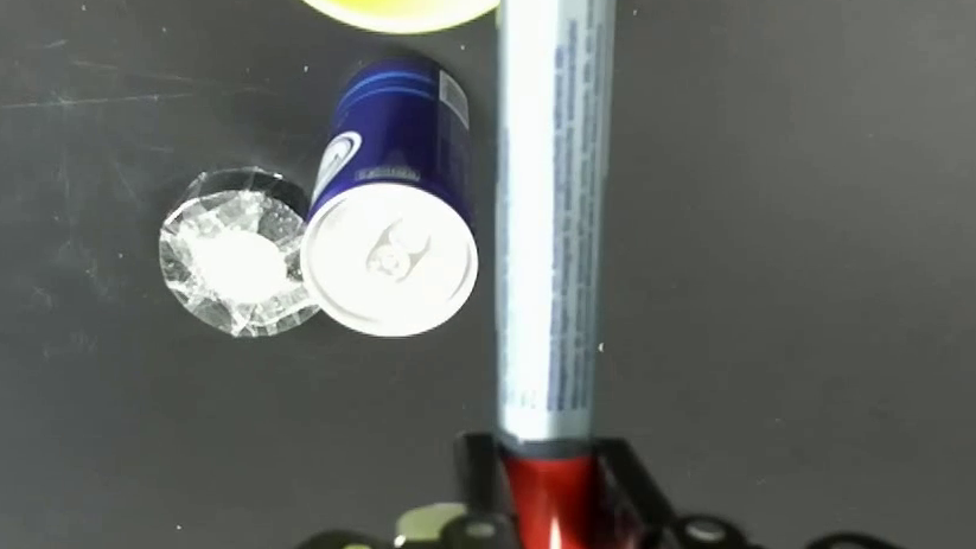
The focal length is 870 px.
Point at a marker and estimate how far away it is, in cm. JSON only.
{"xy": [562, 77], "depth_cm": 13.4}
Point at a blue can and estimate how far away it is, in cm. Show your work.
Position in the image: (389, 243)
Edge pixels: (312, 201), (469, 193)
Apparent span = √((469 − 312)² + (201 − 193)²) = 157 px
Real span ≈ 4.6 cm
Depth = focal length × real span / apparent span = 870 × 4.6 / 157 = 25.5 cm
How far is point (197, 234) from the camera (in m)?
0.350
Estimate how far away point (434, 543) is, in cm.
13.3
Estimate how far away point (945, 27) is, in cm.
30.4
